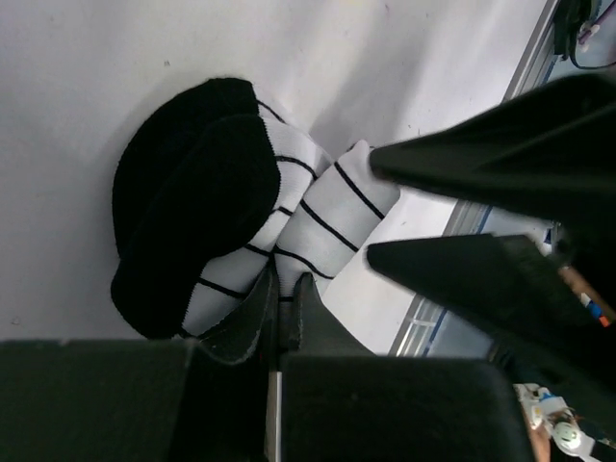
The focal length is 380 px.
Fingertips to the black fabric at (193,197): how far?
a: 58 millimetres b: 27 millimetres
a: 58 millimetres
